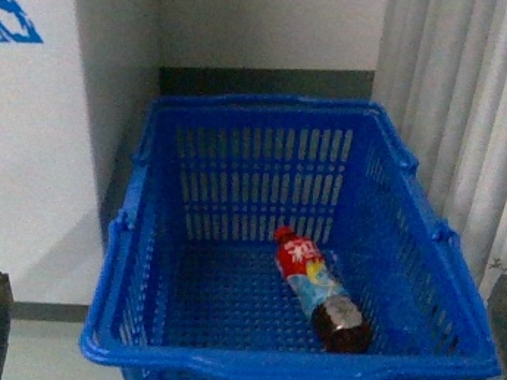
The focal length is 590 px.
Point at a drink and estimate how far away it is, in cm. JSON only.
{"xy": [338, 323], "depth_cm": 71.3}
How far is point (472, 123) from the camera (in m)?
0.680
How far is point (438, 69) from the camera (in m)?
0.776
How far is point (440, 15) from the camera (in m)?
0.766
